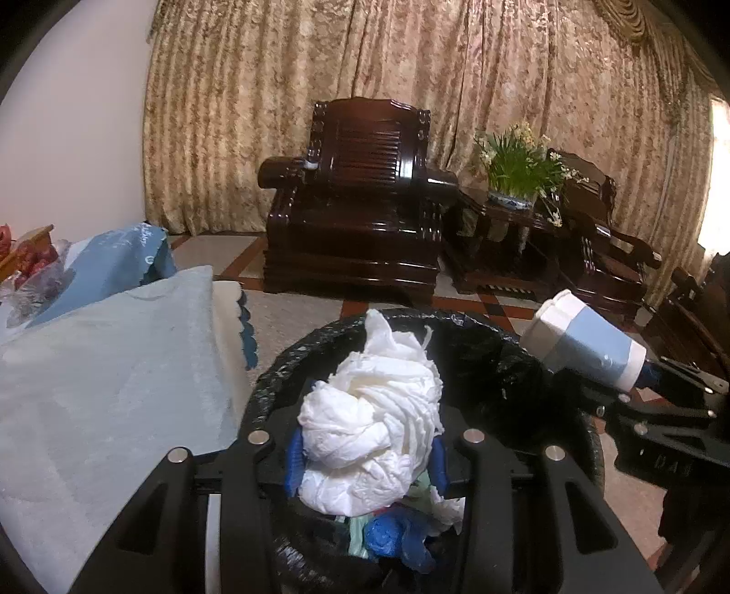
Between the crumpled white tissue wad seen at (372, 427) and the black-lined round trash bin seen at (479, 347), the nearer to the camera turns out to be the crumpled white tissue wad.
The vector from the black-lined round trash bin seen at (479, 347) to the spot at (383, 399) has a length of 10.4 inches.
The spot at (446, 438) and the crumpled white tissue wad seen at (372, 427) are 1.0 inches apart.
